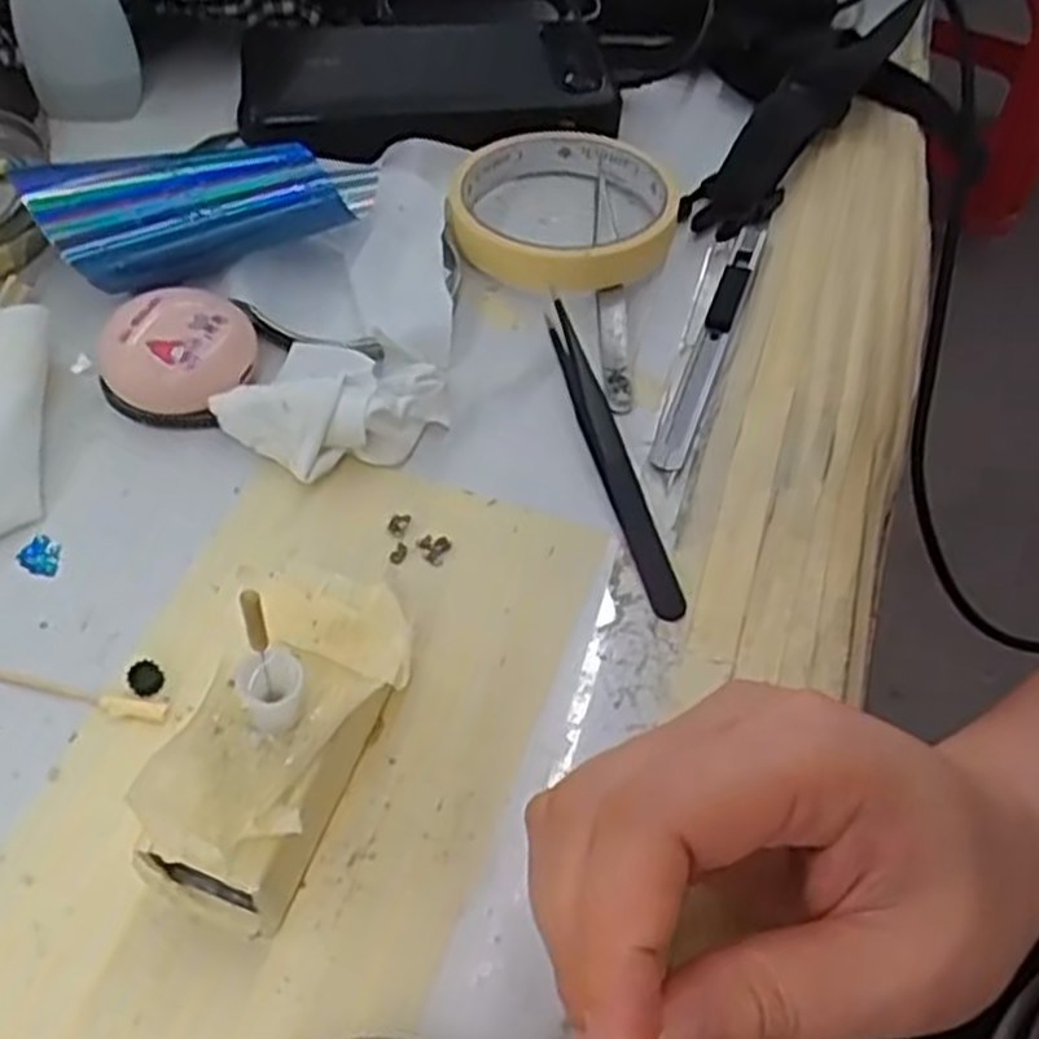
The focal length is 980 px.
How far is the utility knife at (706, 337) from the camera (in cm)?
35.5
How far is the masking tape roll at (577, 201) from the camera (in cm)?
38.1
